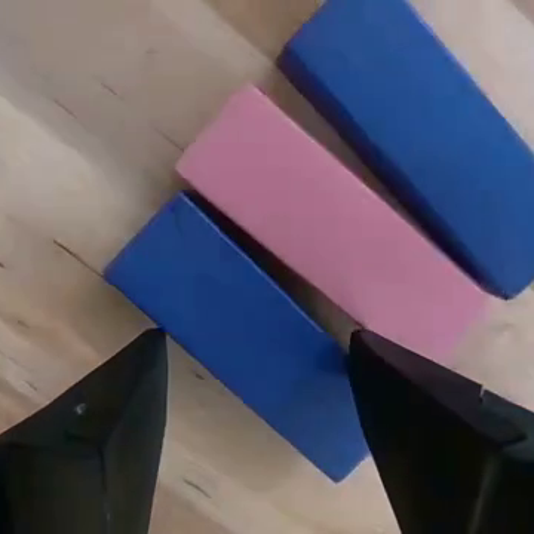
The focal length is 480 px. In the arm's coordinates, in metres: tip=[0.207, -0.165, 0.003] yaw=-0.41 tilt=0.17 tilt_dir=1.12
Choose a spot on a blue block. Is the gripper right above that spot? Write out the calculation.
Blue block: at (242, 356)
Spot straight below the gripper: (275, 349)
Error right in the picture ≈ -0.008 m
Error up in the picture ≈ -0.002 m
Picture right, in the arm's axes = (cos(yaw), sin(yaw)) = (cos(-0.41), sin(-0.41)) = (0.917, -0.399)
Picture up, in the arm's axes = (-sin(yaw), cos(yaw)) = (0.399, 0.917)
Move = error right * picture right + error up * picture up = -0.008 * (0.917, -0.399) + (-0.002) * (0.399, 0.917) = (-0.008, 0.001) m
New position = tip + move = (0.207, -0.165) + (-0.008, 0.001) = (0.199, -0.164) m
Length of the move = sqrt((-0.008)^2 + 0.001^2) = 0.008 m
Lined up (within 0.02 m)? 0.008 < 0.02, so yes
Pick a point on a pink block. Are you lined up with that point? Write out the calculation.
Pink block: at (331, 238)
Spot straight below the gripper: (275, 349)
Error right in the picture ≈ 0.011 m
Error up in the picture ≈ 0.024 m
Picture right, in the arm's axes = (cos(yaw), sin(yaw)) = (cos(-0.41), sin(-0.41)) = (0.917, -0.399)
Picture up, in the arm's axes = (-sin(yaw), cos(yaw)) = (0.399, 0.917)
Move = error right * picture right + error up * picture up = 0.011 * (0.917, -0.399) + 0.024 * (0.399, 0.917) = (0.020, 0.018) m
New position = tip + move = (0.207, -0.165) + (0.020, 0.018) = (0.227, -0.147) m
Length of the move = sqrt(0.020^2 + 0.018^2) = 0.027 m
Lined up (within 0.02 m)? 0.027 >= 0.02, so no
